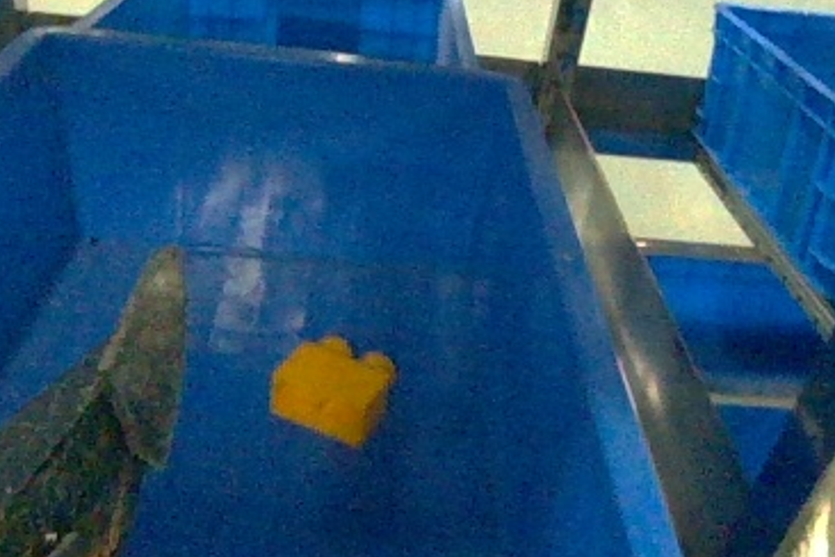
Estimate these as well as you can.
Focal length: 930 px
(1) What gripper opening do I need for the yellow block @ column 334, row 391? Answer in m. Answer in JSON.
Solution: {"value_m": 0.072}
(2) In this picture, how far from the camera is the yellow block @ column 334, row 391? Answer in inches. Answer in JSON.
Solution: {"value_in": 21.9}
